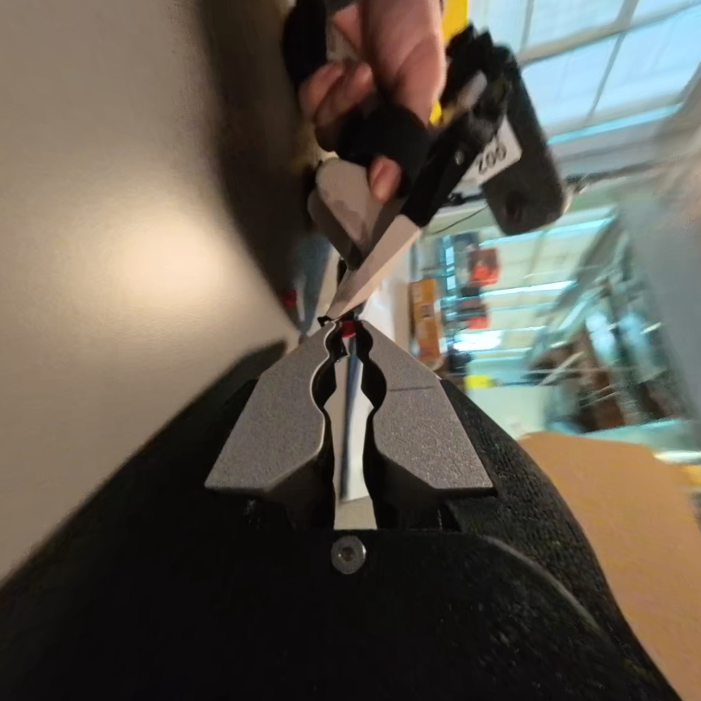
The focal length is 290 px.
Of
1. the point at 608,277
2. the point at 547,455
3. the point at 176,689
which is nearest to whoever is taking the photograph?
the point at 176,689

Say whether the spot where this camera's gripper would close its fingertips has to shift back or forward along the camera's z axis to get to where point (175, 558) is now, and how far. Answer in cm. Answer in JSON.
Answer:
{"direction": "back", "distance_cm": 10.0}

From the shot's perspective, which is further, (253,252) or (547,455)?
(547,455)

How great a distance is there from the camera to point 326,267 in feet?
0.647

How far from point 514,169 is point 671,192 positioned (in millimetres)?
3851

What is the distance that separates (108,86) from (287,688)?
127 millimetres

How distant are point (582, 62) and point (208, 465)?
3809 mm

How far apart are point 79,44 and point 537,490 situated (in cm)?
14.5

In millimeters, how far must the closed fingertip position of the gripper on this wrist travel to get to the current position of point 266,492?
101

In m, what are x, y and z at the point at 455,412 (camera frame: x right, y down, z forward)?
(0.030, 0.017, 0.084)

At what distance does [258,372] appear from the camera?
12.4 centimetres

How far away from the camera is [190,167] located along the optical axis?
0.317 ft

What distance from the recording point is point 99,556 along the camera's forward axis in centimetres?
6.7

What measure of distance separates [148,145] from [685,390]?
338.2 centimetres

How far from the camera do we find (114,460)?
7.1 centimetres

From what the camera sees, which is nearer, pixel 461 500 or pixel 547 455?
pixel 461 500

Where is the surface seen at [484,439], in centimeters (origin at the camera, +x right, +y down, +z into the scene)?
(3.4, 2.3, 7.5)

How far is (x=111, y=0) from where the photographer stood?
7.5cm

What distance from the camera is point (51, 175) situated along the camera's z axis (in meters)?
0.062

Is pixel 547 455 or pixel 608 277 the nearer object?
pixel 547 455

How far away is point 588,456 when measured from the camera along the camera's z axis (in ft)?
1.455

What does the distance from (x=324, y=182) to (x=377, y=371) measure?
0.103 m

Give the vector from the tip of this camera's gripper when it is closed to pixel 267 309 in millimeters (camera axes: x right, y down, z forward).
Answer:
(-37, -5, -21)

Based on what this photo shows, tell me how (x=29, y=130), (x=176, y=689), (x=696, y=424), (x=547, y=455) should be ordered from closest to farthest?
1. (x=176, y=689)
2. (x=29, y=130)
3. (x=547, y=455)
4. (x=696, y=424)

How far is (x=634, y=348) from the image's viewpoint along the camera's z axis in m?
3.221

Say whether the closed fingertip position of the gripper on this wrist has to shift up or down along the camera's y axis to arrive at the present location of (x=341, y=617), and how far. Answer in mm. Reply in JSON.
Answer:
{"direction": "down", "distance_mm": 53}

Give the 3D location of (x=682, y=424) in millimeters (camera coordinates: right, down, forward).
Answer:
(3162, 701, 2804)
